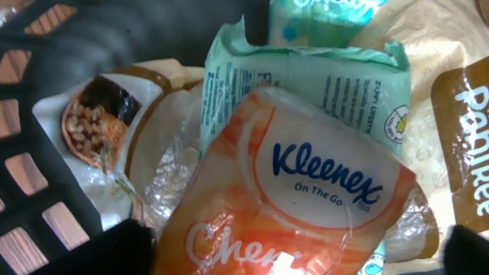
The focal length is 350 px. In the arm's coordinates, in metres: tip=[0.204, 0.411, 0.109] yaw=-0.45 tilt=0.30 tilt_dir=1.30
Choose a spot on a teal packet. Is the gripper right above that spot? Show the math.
Teal packet: at (351, 79)
Where the gripper would land: (291, 240)
Error right in the image ~ 0.017 m
Error up in the image ~ 0.043 m
Image right, in the arm's axes = (cos(yaw), sin(yaw)) = (cos(-0.45), sin(-0.45)) = (0.900, -0.435)
Image up, in the arm's axes = (-sin(yaw), cos(yaw)) = (0.435, 0.900)
Move = error right * image right + error up * image up = 0.017 * (0.900, -0.435) + 0.043 * (0.435, 0.900) = (0.034, 0.031) m
Goal = tip + move = (0.204, 0.411) + (0.034, 0.031) = (0.238, 0.442) m
Length of the move = sqrt(0.034**2 + 0.031**2) = 0.046 m
Lined up (within 0.02 m)? 0.046 >= 0.02, so no
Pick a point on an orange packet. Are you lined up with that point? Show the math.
Orange packet: at (291, 203)
Where the gripper would land: (291, 240)
Error right in the image ~ 0.001 m
Error up in the image ~ 0.016 m
Image right, in the arm's axes = (cos(yaw), sin(yaw)) = (cos(-0.45), sin(-0.45)) = (0.900, -0.435)
Image up, in the arm's axes = (-sin(yaw), cos(yaw)) = (0.435, 0.900)
Move = error right * image right + error up * image up = 0.001 * (0.900, -0.435) + 0.016 * (0.435, 0.900) = (0.008, 0.014) m
Goal = tip + move = (0.204, 0.411) + (0.008, 0.014) = (0.212, 0.425) m
Length of the move = sqrt(0.008**2 + 0.014**2) = 0.016 m
Lined up (within 0.02 m)? 0.016 < 0.02, so yes
